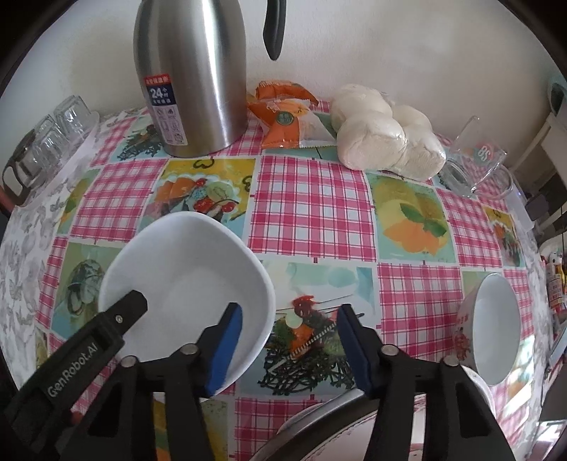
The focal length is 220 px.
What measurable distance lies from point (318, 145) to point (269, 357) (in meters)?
0.231

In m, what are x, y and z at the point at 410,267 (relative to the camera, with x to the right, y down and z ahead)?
(0.128, 0.018, 0.199)

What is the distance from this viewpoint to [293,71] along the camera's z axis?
29.3cm

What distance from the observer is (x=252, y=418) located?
13.5 centimetres

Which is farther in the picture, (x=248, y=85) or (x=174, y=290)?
(x=248, y=85)

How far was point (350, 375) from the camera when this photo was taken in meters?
0.156

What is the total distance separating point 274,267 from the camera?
188mm

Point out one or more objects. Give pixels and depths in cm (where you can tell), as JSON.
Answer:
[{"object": "round patterned bowl", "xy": [496, 318]}, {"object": "glass mug", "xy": [475, 160]}, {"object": "steel thermos", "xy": [192, 74], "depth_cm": 14.2}, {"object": "white square bowl", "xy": [184, 270], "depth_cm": 16.8}]

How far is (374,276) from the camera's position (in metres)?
0.193

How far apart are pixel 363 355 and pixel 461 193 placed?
33.4cm

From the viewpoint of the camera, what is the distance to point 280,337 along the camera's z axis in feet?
0.542

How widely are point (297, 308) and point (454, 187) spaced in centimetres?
30.5

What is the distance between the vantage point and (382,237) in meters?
0.209

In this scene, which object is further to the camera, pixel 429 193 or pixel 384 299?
pixel 429 193

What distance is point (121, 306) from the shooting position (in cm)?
10.8

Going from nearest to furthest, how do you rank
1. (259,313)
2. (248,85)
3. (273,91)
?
(259,313), (273,91), (248,85)

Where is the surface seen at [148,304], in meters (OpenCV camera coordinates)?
(-0.115, 0.045, 0.151)

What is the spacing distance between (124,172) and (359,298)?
1.059ft
